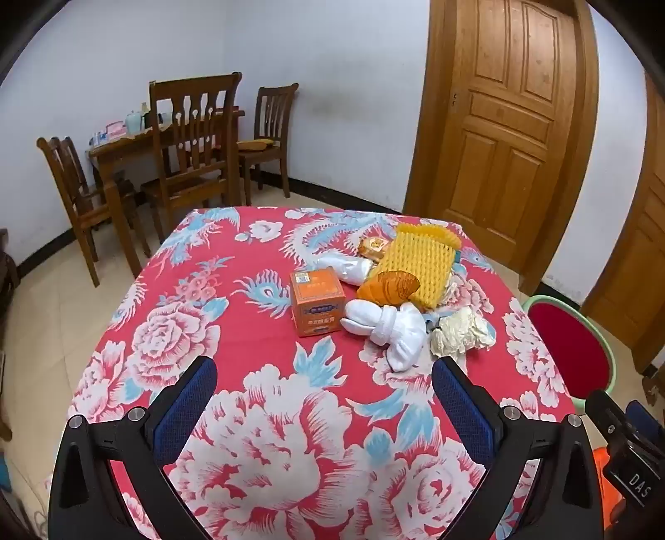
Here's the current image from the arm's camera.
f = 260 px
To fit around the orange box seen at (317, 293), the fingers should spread 5 cm.
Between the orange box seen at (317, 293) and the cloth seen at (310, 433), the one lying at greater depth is the orange box.
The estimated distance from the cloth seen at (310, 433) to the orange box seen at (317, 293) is 12 cm.
